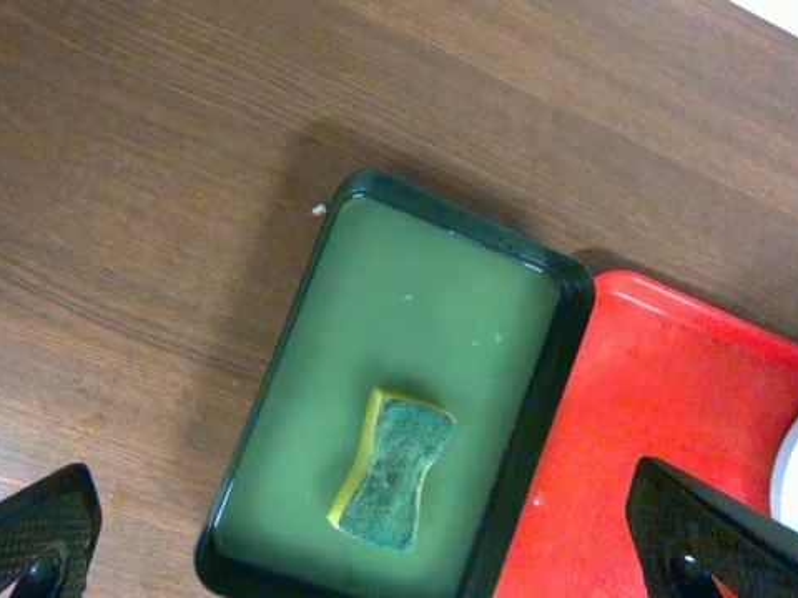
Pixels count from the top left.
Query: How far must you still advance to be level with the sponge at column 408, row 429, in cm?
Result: approximately 20.2 centimeters
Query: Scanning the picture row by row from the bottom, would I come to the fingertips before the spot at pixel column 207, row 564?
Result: no
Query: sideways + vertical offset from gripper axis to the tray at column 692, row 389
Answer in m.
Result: 0.251 meters to the right, 0.172 meters down
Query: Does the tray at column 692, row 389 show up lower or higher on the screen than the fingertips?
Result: higher
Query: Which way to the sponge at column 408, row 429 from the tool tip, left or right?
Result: right
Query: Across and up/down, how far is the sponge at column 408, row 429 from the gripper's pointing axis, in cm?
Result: 2.6 centimeters to the right, 15.3 centimeters down
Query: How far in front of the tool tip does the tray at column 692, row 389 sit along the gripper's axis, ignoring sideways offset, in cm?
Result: approximately 27.2 centimeters
